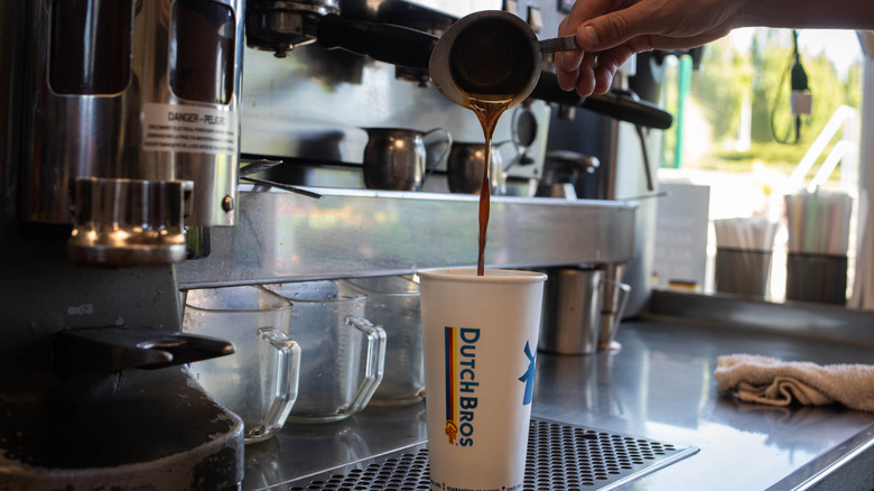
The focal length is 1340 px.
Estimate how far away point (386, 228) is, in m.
1.207
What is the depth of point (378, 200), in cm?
119.8
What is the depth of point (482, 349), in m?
0.885
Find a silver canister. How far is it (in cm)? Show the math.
Position in the image: (572, 311)
Edges: (565, 353), (578, 268)
Span in the image = √((578 − 565)² + (353 − 268)²) = 86 px
Physical span ≈ 9.8 cm
Depth = focal length × physical span / span in the image = 1340 × 9.8 / 86 = 152.7 cm
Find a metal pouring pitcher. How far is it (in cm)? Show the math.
Position in the image: (491, 58)
Edges: (429, 68), (576, 44)
Span in the image = √((576 − 429)² + (68 − 44)²) = 149 px
Physical span ≈ 11.4 cm
Depth = focal length × physical span / span in the image = 1340 × 11.4 / 149 = 102.5 cm
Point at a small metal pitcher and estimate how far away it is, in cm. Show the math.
Position in the image: (400, 157)
Edges: (364, 168), (452, 141)
Span in the image = √((452 − 364)² + (168 − 141)²) = 92 px
Physical span ≈ 8.6 cm
Depth = focal length × physical span / span in the image = 1340 × 8.6 / 92 = 125.3 cm
